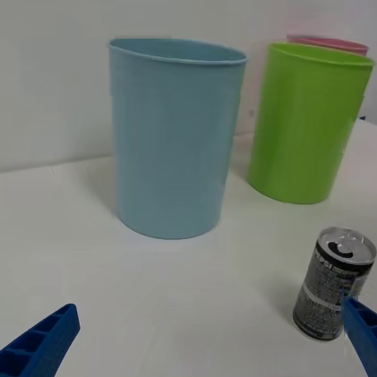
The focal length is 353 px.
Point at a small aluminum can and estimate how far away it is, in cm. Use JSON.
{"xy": [332, 283], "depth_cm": 31.1}
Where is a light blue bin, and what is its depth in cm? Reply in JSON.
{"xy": [175, 135], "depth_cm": 38.3}
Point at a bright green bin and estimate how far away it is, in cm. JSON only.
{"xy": [307, 123], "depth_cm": 51.3}
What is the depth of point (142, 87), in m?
0.359
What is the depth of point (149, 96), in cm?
36.2
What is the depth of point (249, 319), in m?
0.361
